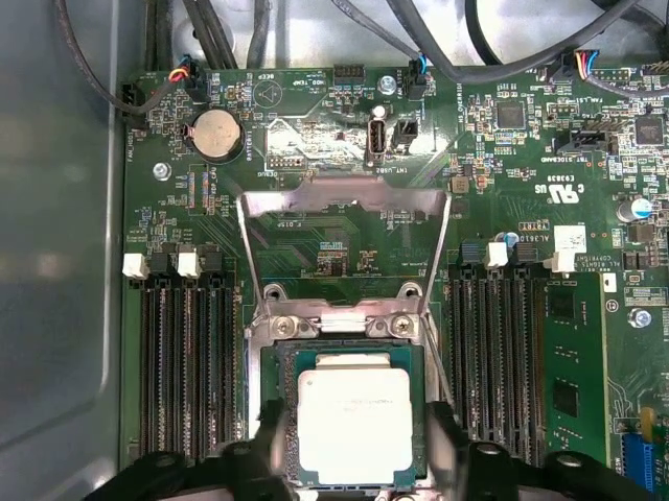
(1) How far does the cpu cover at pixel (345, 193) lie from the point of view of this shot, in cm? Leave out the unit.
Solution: 17.1
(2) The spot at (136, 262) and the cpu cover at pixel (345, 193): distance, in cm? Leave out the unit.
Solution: 8.5
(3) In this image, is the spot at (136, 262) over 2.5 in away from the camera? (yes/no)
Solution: yes
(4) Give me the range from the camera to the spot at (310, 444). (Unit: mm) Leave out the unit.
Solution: 154
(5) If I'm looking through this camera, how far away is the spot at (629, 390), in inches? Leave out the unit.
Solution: 6.5
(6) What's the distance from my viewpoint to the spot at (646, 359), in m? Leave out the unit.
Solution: 0.166
